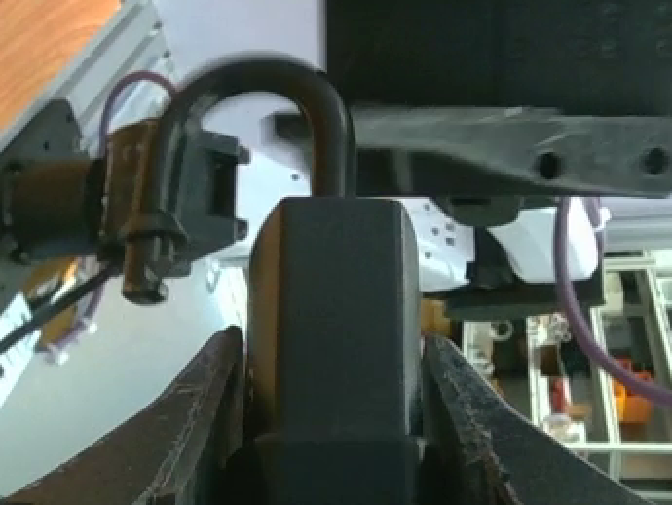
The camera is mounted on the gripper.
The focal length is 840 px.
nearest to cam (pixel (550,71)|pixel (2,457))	pixel (550,71)
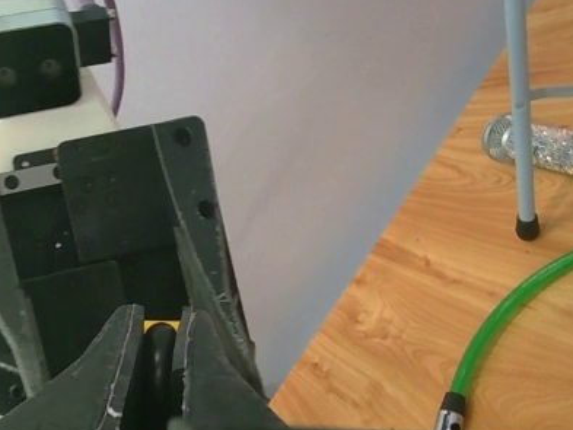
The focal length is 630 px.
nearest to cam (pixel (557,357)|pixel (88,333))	pixel (88,333)
